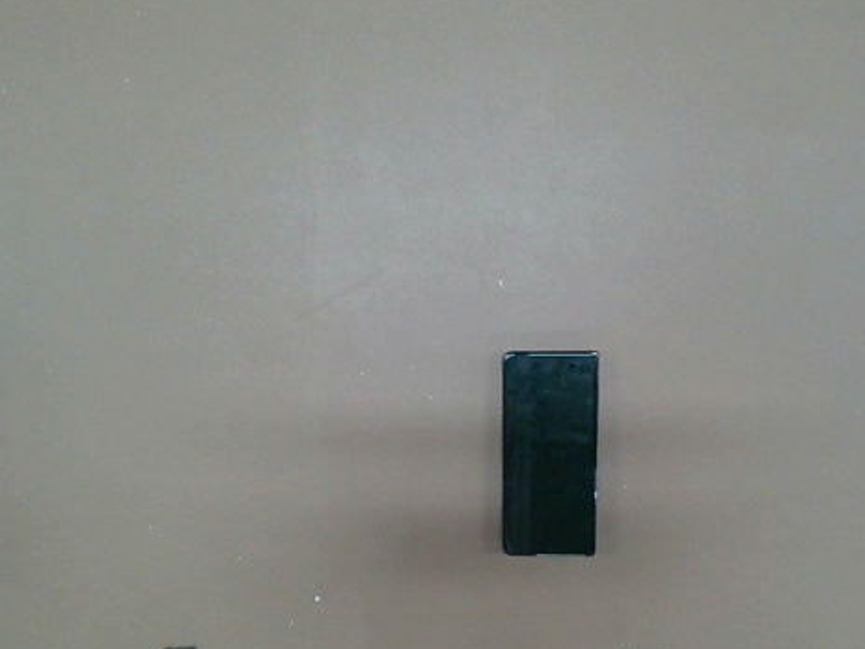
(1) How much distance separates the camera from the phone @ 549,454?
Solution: Approx. 54.3 cm
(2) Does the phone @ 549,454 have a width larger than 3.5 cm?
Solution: Yes
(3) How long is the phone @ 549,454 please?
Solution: Approx. 15.5 cm
